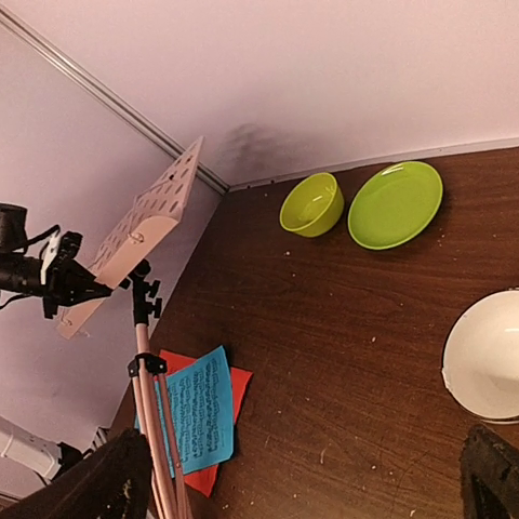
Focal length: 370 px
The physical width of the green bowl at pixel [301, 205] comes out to 4 inches.
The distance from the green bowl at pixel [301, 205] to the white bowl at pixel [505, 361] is 17 inches.
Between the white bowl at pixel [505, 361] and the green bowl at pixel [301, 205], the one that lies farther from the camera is the green bowl.
